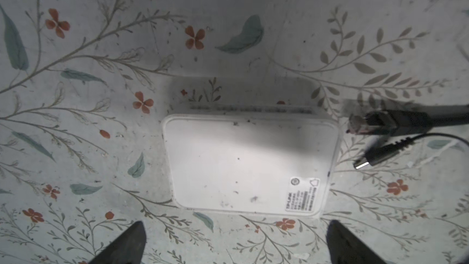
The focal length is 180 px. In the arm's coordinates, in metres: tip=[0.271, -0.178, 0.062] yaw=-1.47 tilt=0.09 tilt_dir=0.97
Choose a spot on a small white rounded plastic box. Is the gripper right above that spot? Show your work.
Small white rounded plastic box: pixel (250, 162)
Where the gripper would land: (236, 190)
Offset right in the picture ≈ 0.009 m
Offset up in the picture ≈ 0.021 m
Picture right, in the arm's axes = (cos(yaw), sin(yaw)) = (cos(-1.47), sin(-1.47)) = (0.101, -0.995)
Picture up, in the arm's axes = (-sin(yaw), cos(yaw)) = (0.995, 0.101)
Move = offset right × picture right + offset up × picture up = 0.009 × (0.101, -0.995) + 0.021 × (0.995, 0.101) = (0.022, -0.007) m
Goal = tip + move = (0.271, -0.178) + (0.022, -0.007) = (0.293, -0.185) m
Length of the move = √(0.022² + (-0.007)²) = 0.023 m
Lined up (within 0.02 m)? 0.023 ≥ 0.02, so no
